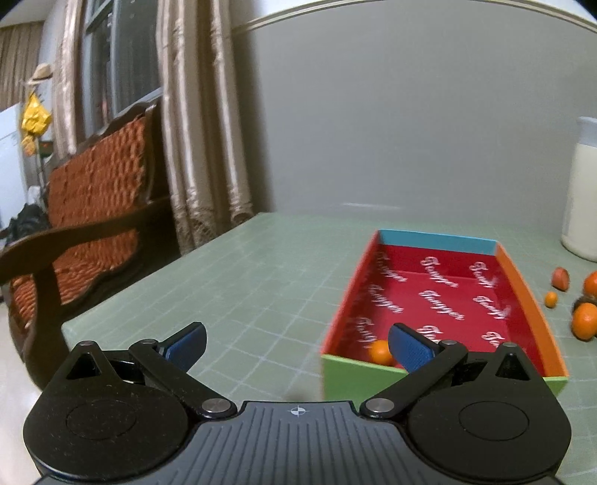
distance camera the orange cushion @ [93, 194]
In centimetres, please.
Depth: 90.3 centimetres.

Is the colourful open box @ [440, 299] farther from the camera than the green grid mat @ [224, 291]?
No

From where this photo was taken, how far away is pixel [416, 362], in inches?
I'd say 4.0 inches.

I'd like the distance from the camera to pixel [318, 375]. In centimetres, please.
It's 21.2 centimetres away.

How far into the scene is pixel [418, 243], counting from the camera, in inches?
About 13.1 inches.

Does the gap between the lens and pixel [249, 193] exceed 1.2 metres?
No

